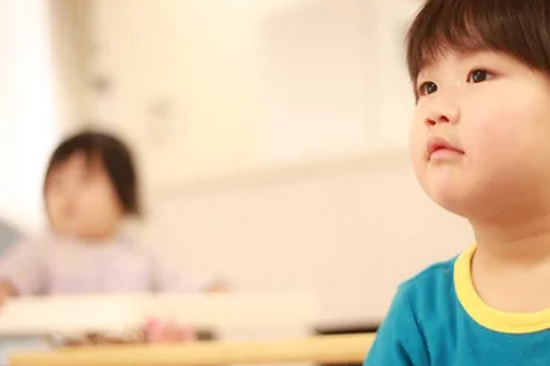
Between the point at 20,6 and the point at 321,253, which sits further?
the point at 20,6

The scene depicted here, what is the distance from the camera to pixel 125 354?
38.1 inches

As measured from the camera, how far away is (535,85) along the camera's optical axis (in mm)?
573

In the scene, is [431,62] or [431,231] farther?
[431,231]

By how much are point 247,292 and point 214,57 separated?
20.9 inches

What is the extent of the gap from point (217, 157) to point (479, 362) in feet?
3.55

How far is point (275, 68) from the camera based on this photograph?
141 centimetres

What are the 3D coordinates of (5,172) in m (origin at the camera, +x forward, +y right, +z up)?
(1.47, -0.44, 0.02)

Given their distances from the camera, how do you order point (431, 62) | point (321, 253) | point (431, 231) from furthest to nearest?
point (321, 253) > point (431, 231) > point (431, 62)

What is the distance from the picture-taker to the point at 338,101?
4.32ft

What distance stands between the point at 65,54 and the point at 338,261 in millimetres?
667

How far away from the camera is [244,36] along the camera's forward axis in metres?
1.61

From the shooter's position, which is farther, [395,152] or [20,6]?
[20,6]

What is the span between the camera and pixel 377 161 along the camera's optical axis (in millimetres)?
1123

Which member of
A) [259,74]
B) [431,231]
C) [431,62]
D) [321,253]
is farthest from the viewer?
[259,74]

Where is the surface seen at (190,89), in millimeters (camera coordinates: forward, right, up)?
(1718, -161, 178)

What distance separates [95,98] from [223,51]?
0.25 meters

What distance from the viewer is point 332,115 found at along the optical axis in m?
1.32

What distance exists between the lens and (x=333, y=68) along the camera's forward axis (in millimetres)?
1336

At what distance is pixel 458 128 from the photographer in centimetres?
58

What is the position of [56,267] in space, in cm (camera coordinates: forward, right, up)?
(132, -32, -12)

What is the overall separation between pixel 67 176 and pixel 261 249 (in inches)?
12.3

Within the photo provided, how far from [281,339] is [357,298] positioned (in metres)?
0.27
